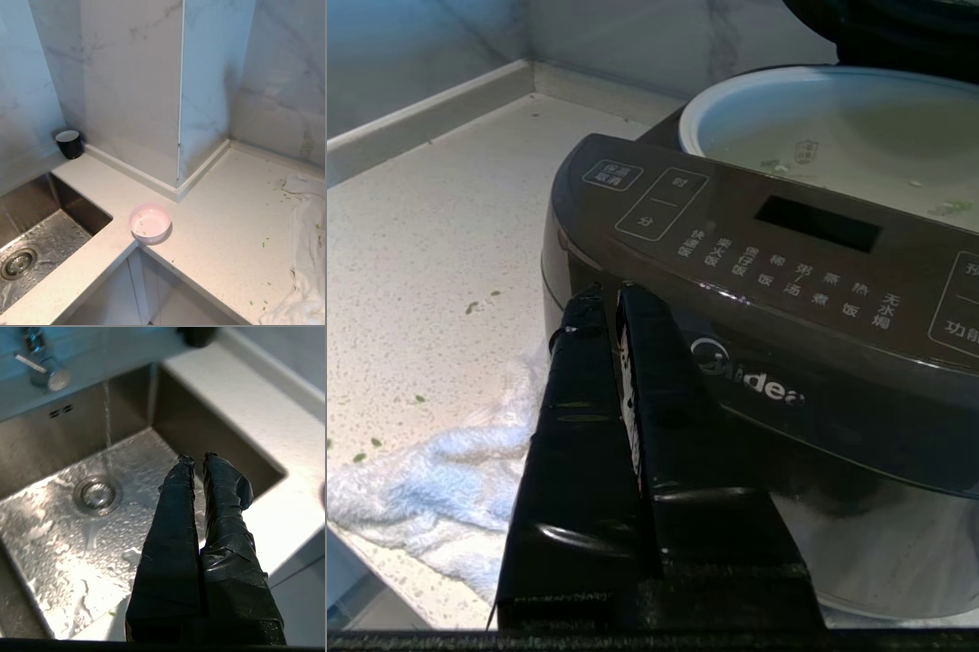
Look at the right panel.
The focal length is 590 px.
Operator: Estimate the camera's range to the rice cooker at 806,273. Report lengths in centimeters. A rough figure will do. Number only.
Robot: 20
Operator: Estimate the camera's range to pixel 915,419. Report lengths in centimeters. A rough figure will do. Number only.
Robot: 18
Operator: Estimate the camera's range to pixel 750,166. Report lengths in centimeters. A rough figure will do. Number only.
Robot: 44
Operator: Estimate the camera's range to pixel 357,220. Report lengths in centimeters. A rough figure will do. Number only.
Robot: 55
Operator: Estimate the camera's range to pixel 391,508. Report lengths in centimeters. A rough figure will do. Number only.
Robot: 31
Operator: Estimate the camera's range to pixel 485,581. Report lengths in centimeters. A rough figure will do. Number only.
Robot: 30
